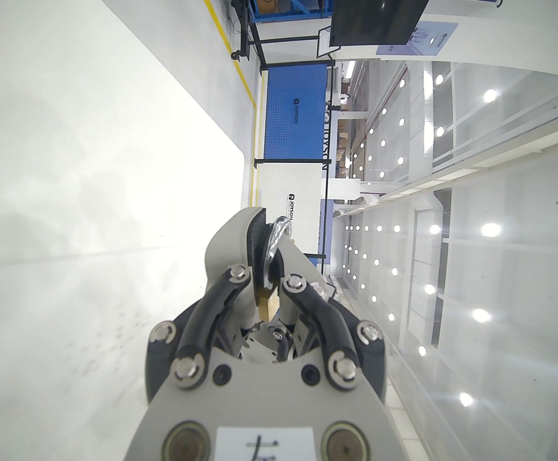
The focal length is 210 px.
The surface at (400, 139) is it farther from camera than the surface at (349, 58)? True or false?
True.

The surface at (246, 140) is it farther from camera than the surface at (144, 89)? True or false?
True.

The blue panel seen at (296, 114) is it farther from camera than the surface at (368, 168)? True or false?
False.

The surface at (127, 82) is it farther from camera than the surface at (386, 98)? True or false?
False.

